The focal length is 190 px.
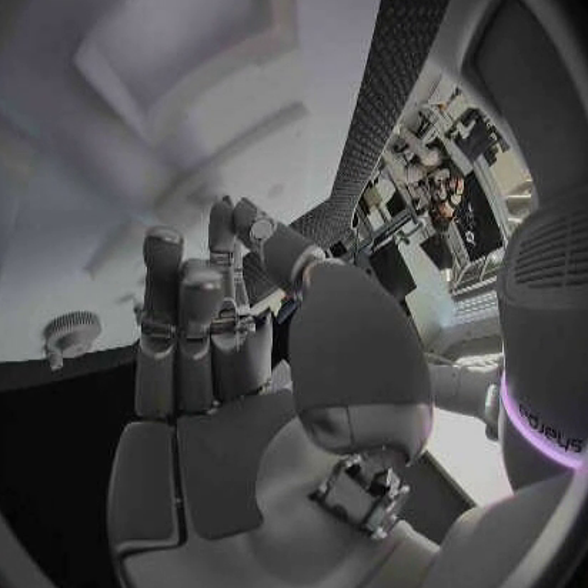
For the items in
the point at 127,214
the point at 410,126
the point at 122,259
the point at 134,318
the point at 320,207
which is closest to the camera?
the point at 127,214

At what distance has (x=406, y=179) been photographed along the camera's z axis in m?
2.13

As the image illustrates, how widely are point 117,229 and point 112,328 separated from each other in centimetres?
16.2

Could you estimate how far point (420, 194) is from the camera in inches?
87.98

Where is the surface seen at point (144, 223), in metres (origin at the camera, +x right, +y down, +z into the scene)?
(-0.099, -0.037, 0.098)

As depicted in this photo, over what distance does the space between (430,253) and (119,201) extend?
136.38 inches

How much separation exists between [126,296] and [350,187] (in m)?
0.33

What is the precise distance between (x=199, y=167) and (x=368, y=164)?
25.2cm

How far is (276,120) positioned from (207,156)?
0.05 m

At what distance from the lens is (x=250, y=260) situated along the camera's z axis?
0.30m

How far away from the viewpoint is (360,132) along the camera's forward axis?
0.17 metres

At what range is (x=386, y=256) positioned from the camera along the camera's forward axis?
118.0 cm

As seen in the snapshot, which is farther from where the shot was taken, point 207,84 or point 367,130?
point 367,130

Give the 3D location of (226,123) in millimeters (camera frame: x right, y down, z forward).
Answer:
(-35, -74, 82)

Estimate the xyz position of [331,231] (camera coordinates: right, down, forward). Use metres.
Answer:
(0.095, -0.122, 0.459)

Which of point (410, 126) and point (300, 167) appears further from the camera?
point (410, 126)

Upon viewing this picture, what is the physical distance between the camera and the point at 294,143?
12.9cm

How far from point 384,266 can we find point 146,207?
129.2cm

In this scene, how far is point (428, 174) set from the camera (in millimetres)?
1842

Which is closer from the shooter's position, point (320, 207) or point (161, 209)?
point (161, 209)

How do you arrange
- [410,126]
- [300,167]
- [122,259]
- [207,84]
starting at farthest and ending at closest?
[410,126] → [300,167] → [122,259] → [207,84]

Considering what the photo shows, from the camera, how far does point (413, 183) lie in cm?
225.1

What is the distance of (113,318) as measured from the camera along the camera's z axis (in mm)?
156
